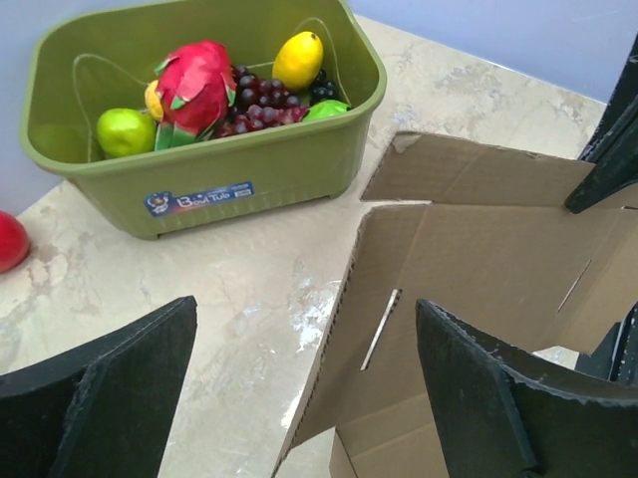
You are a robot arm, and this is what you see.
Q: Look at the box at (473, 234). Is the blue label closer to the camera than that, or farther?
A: farther
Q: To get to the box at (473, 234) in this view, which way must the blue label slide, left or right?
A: right
